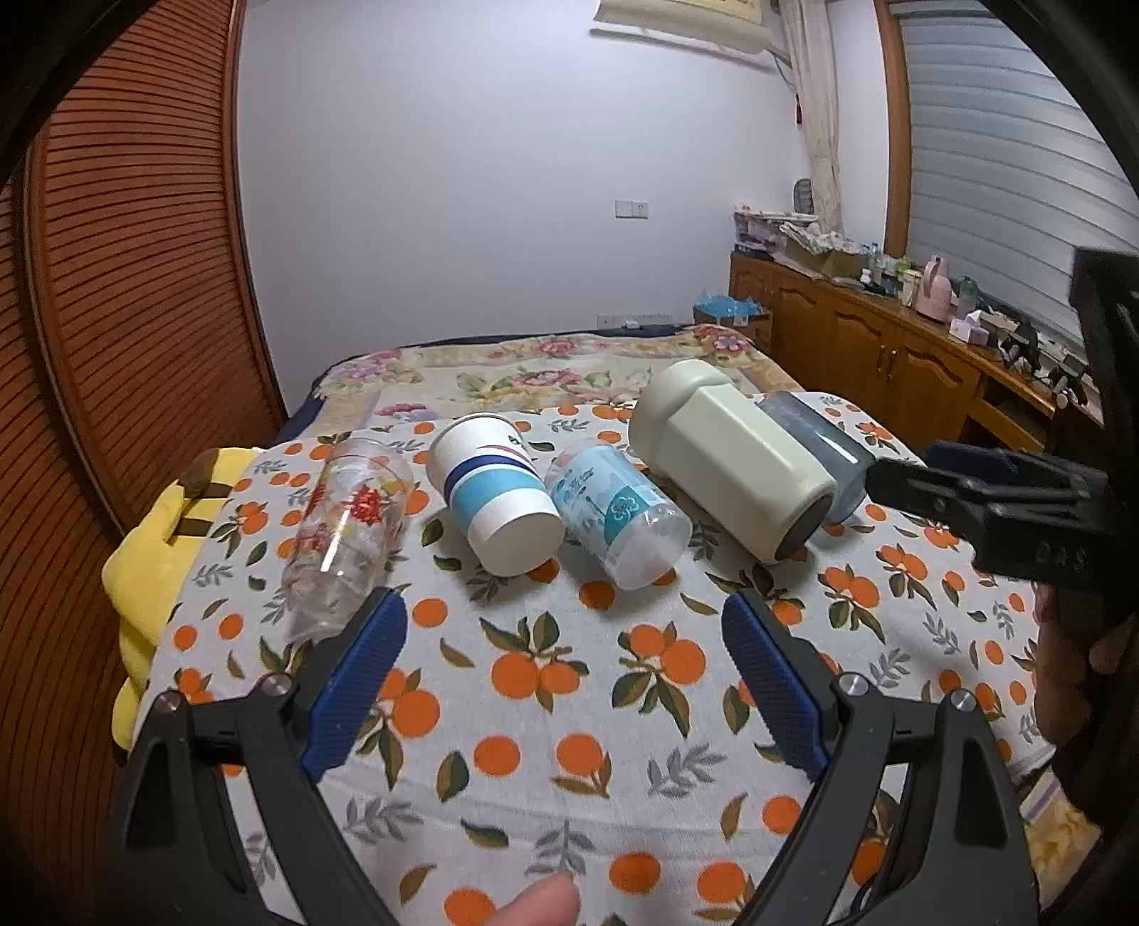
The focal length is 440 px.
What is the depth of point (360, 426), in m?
0.88
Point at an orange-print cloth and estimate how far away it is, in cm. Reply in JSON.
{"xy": [542, 684], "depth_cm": 19.6}
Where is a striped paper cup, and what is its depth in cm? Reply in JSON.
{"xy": [492, 492], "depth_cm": 23.4}
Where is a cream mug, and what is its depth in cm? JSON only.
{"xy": [734, 464], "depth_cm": 24.4}
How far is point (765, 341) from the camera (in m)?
1.84
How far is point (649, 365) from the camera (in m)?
1.23
